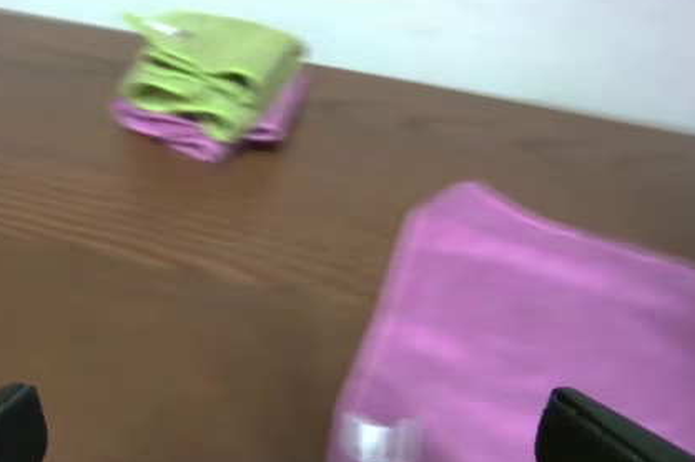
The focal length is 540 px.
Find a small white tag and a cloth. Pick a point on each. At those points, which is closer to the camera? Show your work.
Small white tag: pixel (379, 446), depth ≈ 25.9 cm
Cloth: pixel (527, 306), depth ≈ 34.5 cm
Compare the depths: 25.9 < 34.5
Closer to the camera: small white tag
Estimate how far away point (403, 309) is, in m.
0.33
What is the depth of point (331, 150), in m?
0.47
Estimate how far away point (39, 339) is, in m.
0.28
